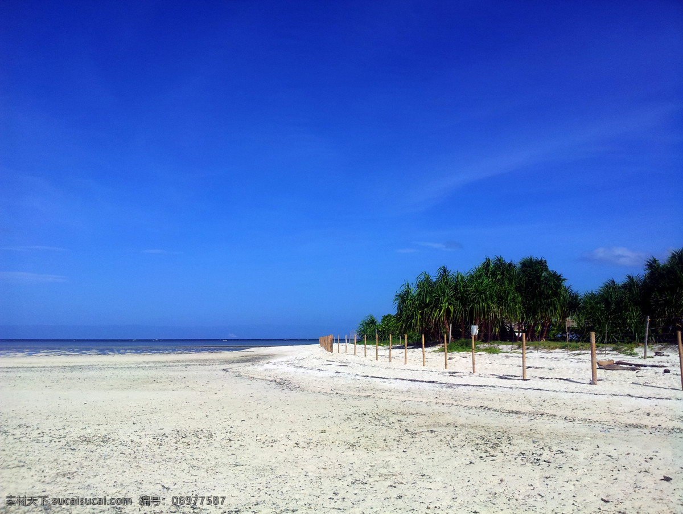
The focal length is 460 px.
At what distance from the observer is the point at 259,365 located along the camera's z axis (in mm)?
27297

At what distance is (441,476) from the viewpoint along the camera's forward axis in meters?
6.59

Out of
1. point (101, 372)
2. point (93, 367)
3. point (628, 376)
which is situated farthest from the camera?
point (93, 367)

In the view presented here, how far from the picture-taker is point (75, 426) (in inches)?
390

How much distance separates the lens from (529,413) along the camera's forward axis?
1061cm

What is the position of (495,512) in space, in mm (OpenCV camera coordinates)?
(1820, 3011, 5395)

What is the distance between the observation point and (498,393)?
13.3 metres

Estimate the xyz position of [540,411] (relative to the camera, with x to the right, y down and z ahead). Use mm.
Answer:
(4724, 3646, 10805)

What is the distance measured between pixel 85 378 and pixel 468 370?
1717 centimetres

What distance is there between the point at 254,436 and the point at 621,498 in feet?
19.9

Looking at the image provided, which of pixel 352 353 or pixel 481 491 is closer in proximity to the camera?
pixel 481 491

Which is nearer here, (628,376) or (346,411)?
(346,411)

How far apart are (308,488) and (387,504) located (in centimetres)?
116

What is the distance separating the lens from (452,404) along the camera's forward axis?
11.9 meters

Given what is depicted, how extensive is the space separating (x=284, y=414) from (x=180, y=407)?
314 cm

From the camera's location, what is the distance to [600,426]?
9.11m

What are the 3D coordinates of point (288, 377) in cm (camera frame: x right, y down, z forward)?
(-223, 510, 1933)

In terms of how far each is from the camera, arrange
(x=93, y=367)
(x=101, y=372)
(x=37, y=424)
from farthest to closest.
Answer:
(x=93, y=367) → (x=101, y=372) → (x=37, y=424)

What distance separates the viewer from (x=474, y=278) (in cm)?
3431

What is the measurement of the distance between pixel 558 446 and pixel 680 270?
23604 millimetres

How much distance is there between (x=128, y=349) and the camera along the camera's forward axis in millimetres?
67312

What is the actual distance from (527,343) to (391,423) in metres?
20.5

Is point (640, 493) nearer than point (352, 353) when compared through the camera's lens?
Yes
